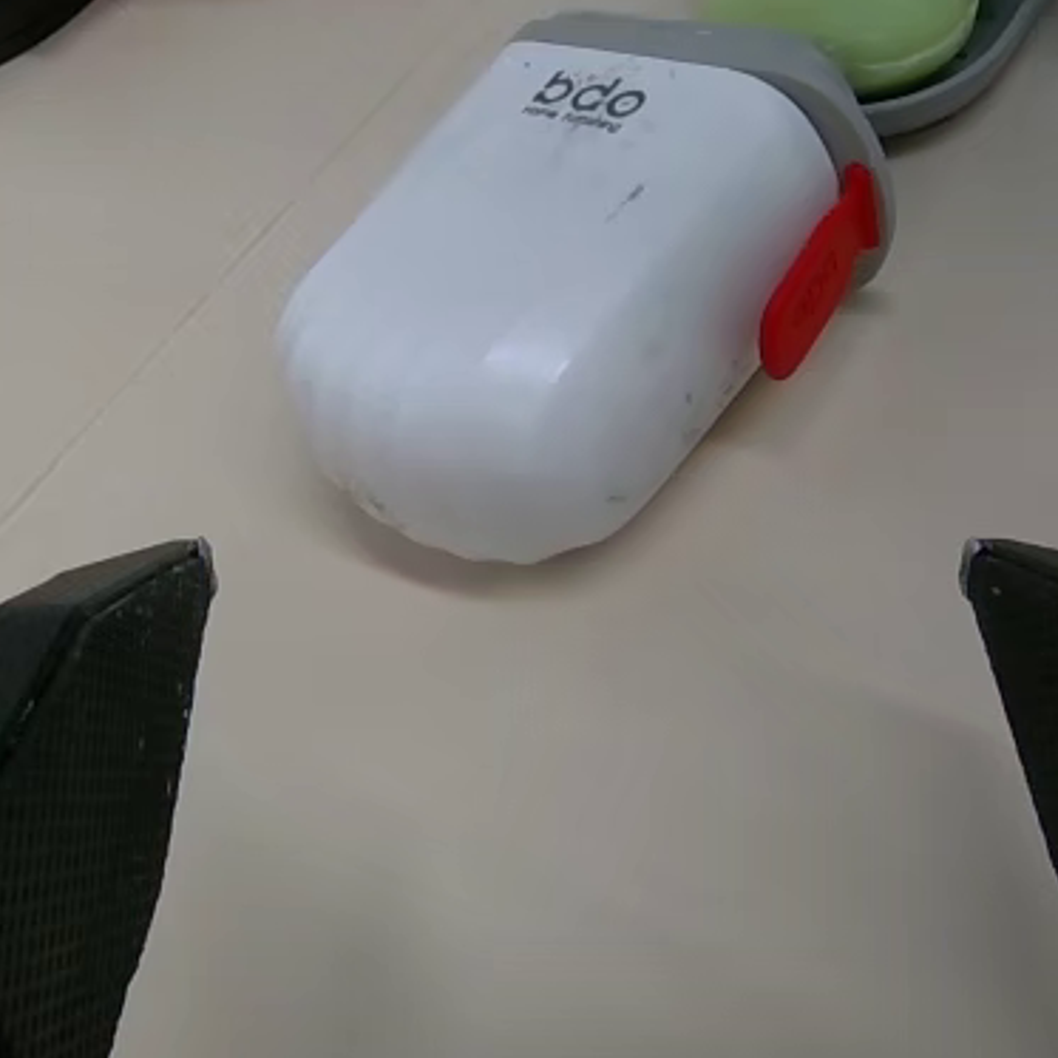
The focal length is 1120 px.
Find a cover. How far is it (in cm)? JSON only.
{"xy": [565, 276], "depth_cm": 14.6}
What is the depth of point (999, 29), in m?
0.187
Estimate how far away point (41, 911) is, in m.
0.065
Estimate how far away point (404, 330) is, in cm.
15.0
